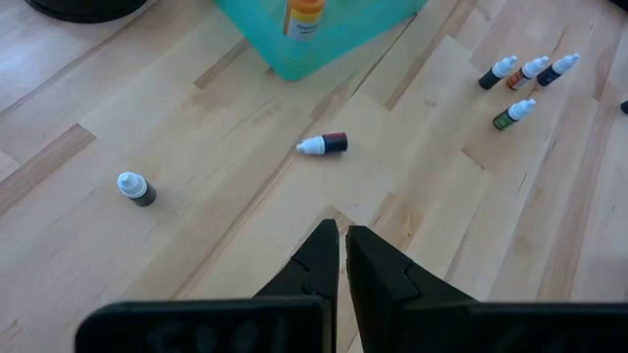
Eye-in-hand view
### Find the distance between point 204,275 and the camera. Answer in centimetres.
25.7 centimetres

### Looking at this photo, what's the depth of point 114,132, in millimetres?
280 millimetres

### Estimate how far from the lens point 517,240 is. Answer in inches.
12.8 inches

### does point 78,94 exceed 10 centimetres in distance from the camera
yes

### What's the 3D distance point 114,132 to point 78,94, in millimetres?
51 millimetres

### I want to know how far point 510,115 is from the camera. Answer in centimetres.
34.9 centimetres

